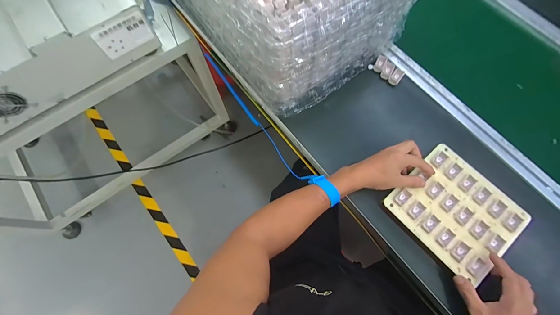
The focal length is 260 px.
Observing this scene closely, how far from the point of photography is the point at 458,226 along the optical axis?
0.468m

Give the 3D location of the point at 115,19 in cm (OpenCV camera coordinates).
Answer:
(-37.0, -31.0, 58.3)

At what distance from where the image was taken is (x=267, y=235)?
39.2 centimetres

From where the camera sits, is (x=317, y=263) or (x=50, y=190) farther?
(x=50, y=190)

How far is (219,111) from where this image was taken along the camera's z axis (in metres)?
1.165

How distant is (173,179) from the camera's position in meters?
1.188

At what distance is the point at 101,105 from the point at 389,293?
158.1 cm

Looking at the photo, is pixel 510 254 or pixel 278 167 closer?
pixel 510 254

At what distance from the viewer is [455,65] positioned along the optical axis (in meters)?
0.946

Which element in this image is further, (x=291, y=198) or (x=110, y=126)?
(x=110, y=126)

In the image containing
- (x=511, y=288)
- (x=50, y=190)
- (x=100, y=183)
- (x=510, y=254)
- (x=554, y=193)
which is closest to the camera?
(x=511, y=288)

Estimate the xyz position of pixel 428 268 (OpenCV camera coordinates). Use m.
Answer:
(0.267, 0.200, 0.466)

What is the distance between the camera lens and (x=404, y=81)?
58.0 centimetres

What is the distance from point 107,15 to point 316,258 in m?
0.695

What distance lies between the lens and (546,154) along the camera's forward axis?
2.771 ft

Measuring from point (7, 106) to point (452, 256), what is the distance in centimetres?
96.6

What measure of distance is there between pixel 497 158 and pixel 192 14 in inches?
29.75

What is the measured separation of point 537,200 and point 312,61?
53.0 centimetres

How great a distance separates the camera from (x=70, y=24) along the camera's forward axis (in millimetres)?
558

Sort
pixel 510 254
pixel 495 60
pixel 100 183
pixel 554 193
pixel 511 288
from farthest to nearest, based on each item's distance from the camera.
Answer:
1. pixel 100 183
2. pixel 495 60
3. pixel 510 254
4. pixel 554 193
5. pixel 511 288

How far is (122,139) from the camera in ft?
4.539

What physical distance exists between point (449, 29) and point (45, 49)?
3.684ft

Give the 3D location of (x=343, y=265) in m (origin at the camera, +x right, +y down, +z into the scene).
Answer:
(0.135, 0.229, 0.549)
